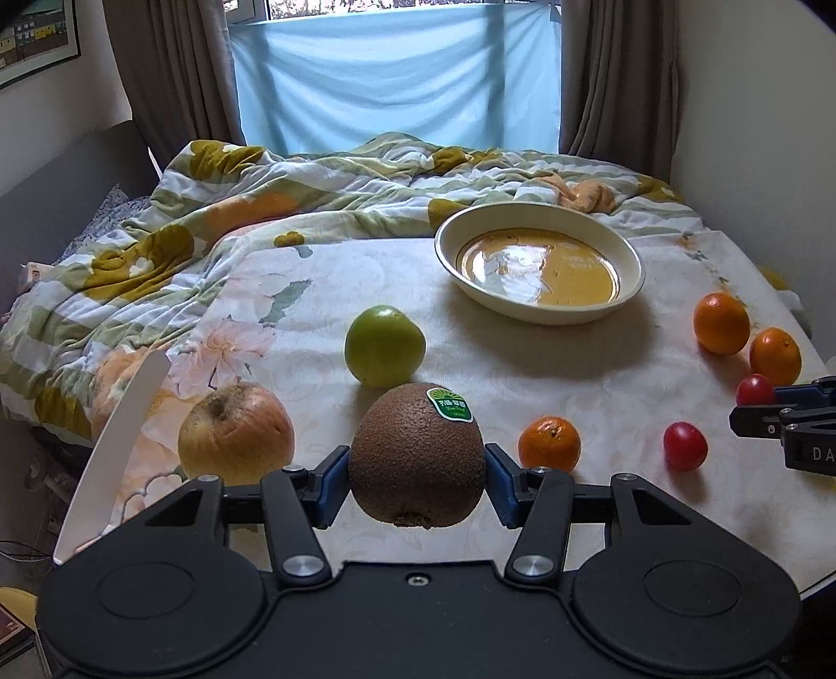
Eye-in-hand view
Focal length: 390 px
**Question:** If detections are sorted by top-left-origin y in ascending order, which comes first, the green apple or the kiwi?
**Answer:** the green apple

**Question:** Suppose a cable pulls the kiwi and the green apple toward the lens at the same speed. Does the green apple arrive first?
**Answer:** no

